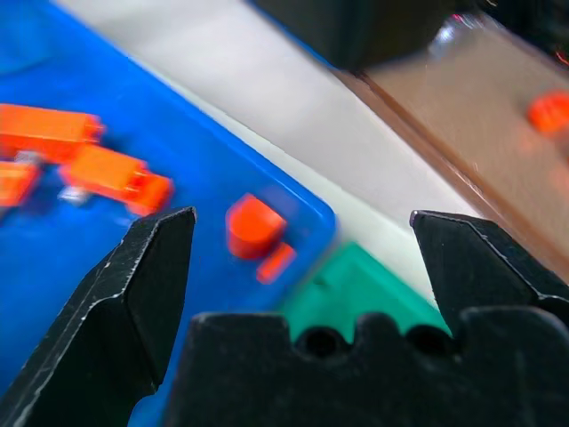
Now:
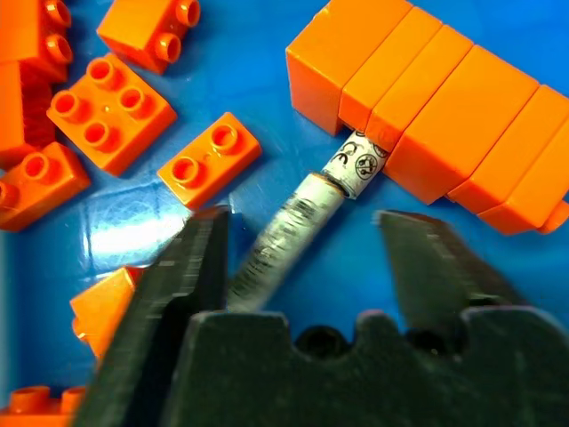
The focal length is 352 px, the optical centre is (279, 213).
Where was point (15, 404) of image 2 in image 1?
out of view
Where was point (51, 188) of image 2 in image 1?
out of view
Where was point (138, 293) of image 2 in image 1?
on the gripper
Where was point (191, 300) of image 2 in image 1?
on the gripper
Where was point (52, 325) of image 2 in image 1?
out of view
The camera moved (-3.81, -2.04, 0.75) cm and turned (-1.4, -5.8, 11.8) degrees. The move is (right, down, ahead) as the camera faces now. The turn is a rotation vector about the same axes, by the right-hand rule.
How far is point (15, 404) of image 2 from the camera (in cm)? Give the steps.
Same point in image 1: out of view, so can't triangulate
Depth ≈ 9.8 cm
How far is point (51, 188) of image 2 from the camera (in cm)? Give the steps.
Same point in image 1: out of view, so can't triangulate
Depth ≈ 11.3 cm
